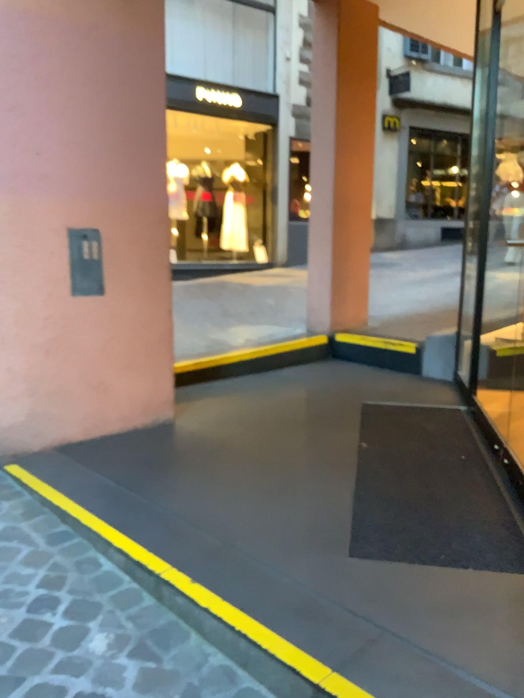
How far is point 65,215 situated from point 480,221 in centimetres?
222

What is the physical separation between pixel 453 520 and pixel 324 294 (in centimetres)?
316

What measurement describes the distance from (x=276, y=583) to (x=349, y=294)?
3.59 meters

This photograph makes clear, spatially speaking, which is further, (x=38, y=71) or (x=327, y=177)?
(x=327, y=177)

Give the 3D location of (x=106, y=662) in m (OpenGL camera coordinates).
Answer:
(-0.38, -0.80, -1.46)

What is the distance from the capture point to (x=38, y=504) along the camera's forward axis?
221cm

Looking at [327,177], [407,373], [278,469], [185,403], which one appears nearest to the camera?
[278,469]

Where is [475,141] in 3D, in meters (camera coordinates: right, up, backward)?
(1.18, 1.10, -3.24)

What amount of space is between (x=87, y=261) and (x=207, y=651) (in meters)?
1.81

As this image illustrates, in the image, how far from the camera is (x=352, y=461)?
2.56 m

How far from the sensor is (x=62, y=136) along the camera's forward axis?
8.43 feet

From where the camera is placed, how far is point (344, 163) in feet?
15.8

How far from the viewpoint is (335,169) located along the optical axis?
482cm

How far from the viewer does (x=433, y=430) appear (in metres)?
2.96

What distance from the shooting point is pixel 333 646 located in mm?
1366

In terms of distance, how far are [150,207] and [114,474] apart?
4.25ft

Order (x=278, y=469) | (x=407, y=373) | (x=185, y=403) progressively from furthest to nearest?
1. (x=407, y=373)
2. (x=185, y=403)
3. (x=278, y=469)

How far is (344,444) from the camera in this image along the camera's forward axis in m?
2.76

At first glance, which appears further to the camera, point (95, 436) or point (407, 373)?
point (407, 373)

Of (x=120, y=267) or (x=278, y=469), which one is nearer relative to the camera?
(x=278, y=469)

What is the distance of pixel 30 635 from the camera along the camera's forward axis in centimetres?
156

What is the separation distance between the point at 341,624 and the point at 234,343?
3479mm

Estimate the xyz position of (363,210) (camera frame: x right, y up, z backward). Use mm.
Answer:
(857, 1103, -4918)
